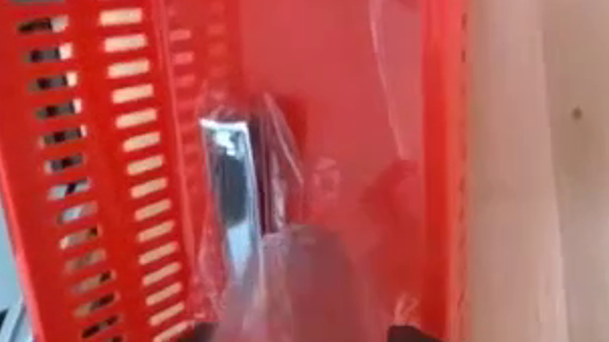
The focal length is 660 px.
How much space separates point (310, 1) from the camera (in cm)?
16.6

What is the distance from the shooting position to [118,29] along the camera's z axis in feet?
0.598

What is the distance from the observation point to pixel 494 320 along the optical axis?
167 mm

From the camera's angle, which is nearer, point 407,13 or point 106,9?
point 407,13

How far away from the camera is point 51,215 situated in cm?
16.8

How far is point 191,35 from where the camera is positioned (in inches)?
7.17

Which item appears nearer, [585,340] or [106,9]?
[585,340]

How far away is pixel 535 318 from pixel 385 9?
8.2 centimetres

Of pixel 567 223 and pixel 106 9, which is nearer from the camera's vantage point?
pixel 567 223

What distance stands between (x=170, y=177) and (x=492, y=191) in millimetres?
92

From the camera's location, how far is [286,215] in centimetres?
18.0

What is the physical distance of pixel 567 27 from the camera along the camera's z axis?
0.143 m

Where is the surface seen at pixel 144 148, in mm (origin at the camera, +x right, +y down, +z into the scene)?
(-46, -6, 189)

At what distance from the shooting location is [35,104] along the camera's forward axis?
164mm

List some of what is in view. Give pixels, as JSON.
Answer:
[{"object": "clear packet", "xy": [320, 324]}]

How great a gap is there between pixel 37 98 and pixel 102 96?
1.9 cm

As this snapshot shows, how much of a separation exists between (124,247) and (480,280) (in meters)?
0.099

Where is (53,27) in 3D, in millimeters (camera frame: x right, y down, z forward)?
(-65, -37, 168)
